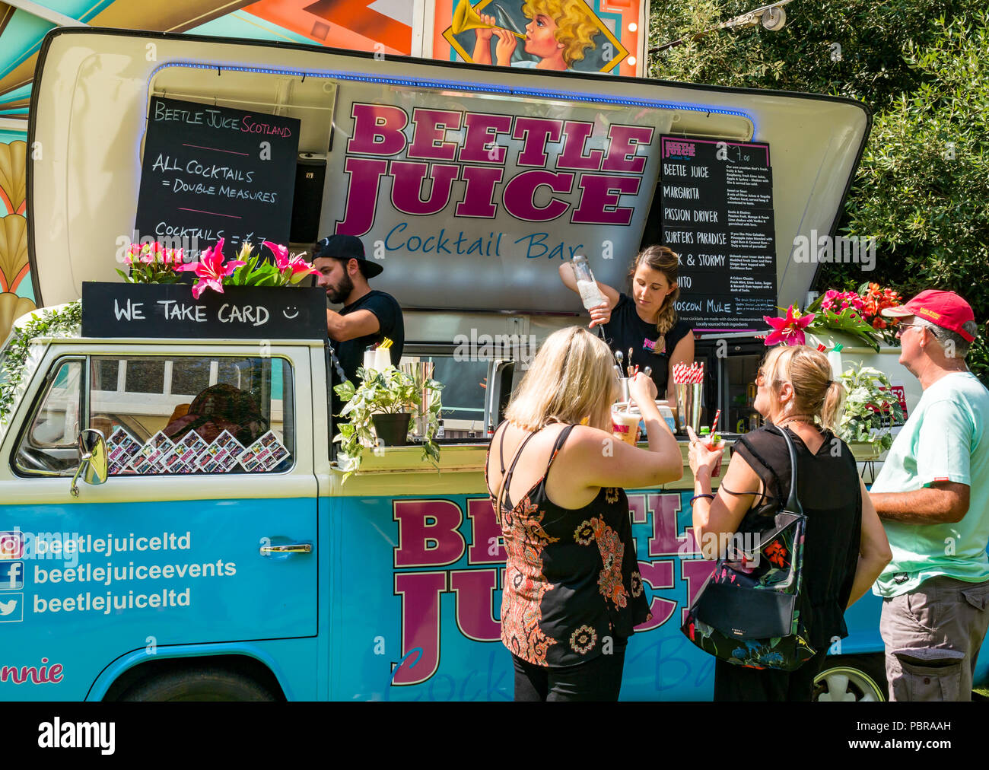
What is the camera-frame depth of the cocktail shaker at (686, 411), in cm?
362.7
